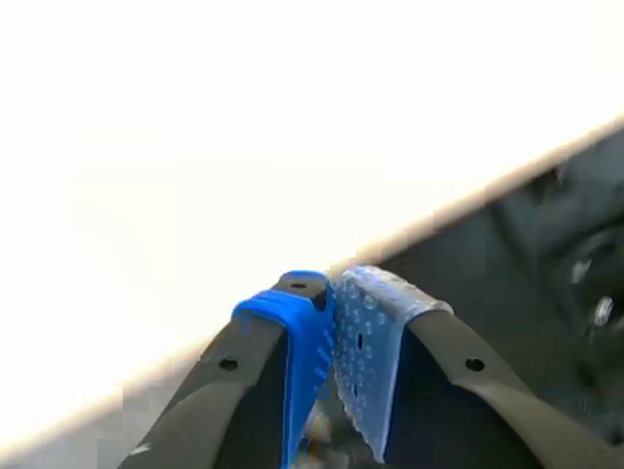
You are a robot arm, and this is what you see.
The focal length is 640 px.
Ranking the spot at pixel (x=282, y=340) and the spot at pixel (x=167, y=41) by distance from the camera, which comes out farther? Answer in a sentence. Answer: Ranking the spot at pixel (x=282, y=340) and the spot at pixel (x=167, y=41) by depth, the farther comes out as the spot at pixel (x=167, y=41).
Tell me how far into the scene the spot at pixel (x=524, y=351) sits, measured from the camera. In centimeters, please. Answer in a sentence. Answer: The range from the camera to the spot at pixel (x=524, y=351) is 40.4cm.
What is the depth value of the spot at pixel (x=375, y=183), in centimeters? Tell me briefly. Answer: The depth at the spot at pixel (x=375, y=183) is 17.0cm.
From the spot at pixel (x=23, y=91), how far is the spot at pixel (x=282, y=340), in centimeters? Answer in a sentence. Answer: A straight line from the spot at pixel (x=23, y=91) to the spot at pixel (x=282, y=340) would be 10.7cm long.
What is the distance between the spot at pixel (x=375, y=183) and the spot at pixel (x=167, y=41), measured point to point, in centimeters? Answer in a sentence. Answer: The spot at pixel (x=167, y=41) lies at a distance from the spot at pixel (x=375, y=183) of about 6.7cm.
